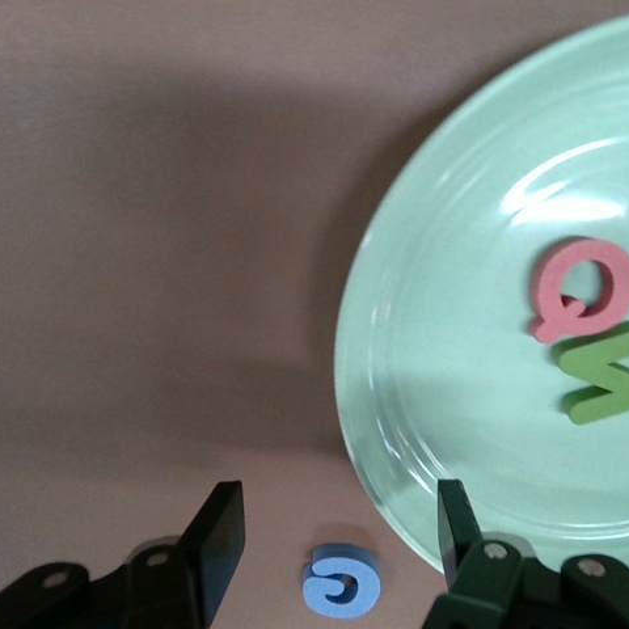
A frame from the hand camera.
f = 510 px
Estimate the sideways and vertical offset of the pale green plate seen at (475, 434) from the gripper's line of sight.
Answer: 4.7 centimeters right, 1.6 centimeters up
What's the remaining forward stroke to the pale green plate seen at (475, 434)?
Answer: around 1.8 centimeters
